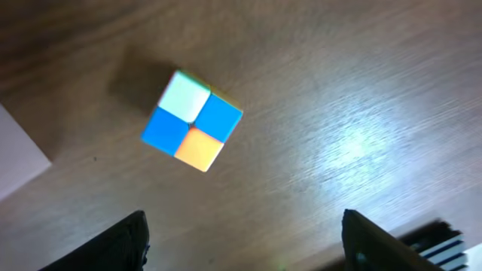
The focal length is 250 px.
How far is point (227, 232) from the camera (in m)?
0.245
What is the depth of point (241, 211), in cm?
24.0
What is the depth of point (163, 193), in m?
0.223
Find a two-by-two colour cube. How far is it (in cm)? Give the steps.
Position in the image: (194, 119)
Edge pixels: (175, 157), (211, 87)
Apparent span = √((211 - 175)² + (157 - 87)²) = 79 px
True span ≈ 5.1 cm
Depth = focal length · true span / apparent span = 250 · 5.1 / 79 = 16.1 cm
